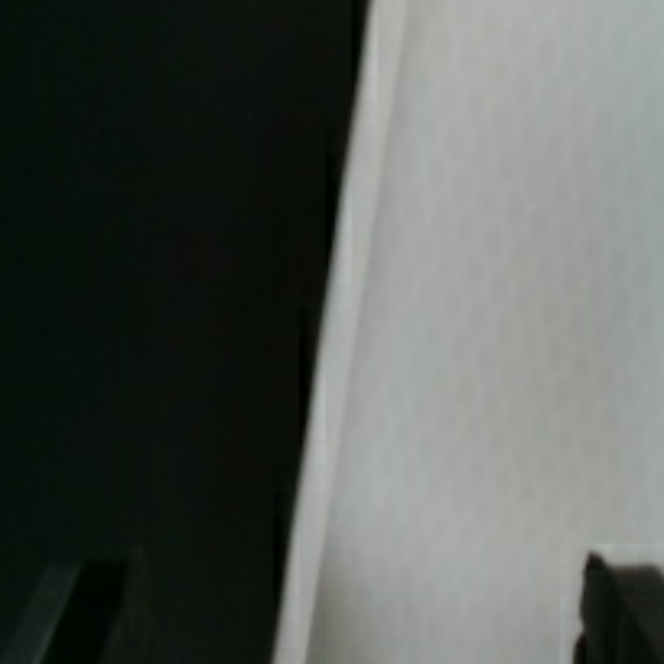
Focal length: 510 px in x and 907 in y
In this picture, how far from the camera is the surface at (281, 470)?
I'd estimate 145 millimeters.
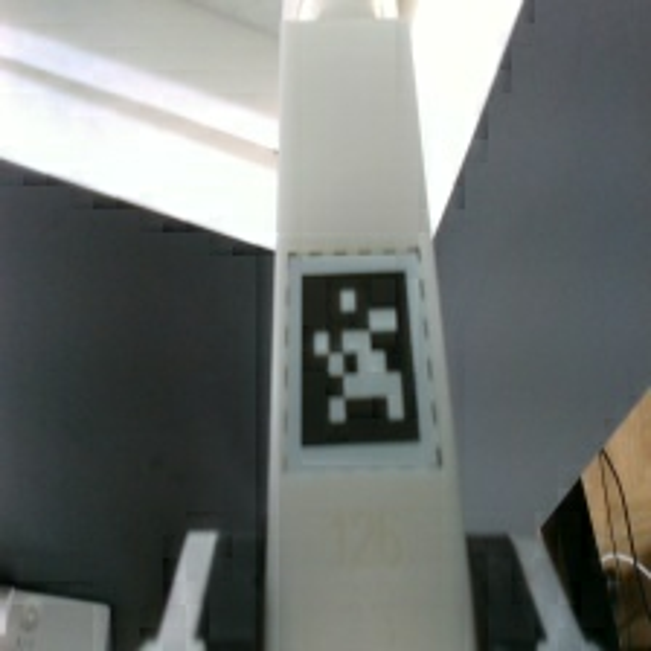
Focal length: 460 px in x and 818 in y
In this picture, how far from the camera is the surface at (187, 390)?
I'd estimate 251 millimeters.
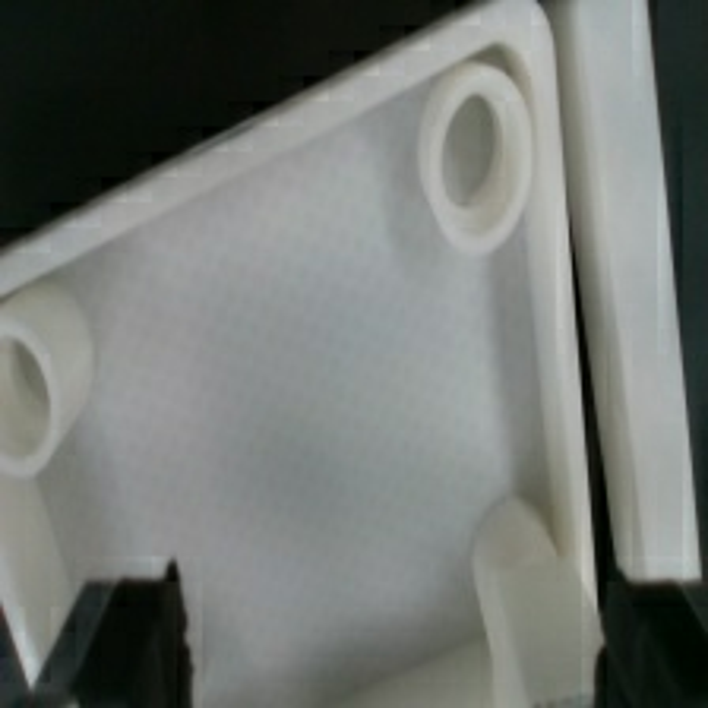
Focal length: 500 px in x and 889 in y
In this picture, how far from the camera is the surface at (570, 437)?
I'd estimate 186 millimeters.
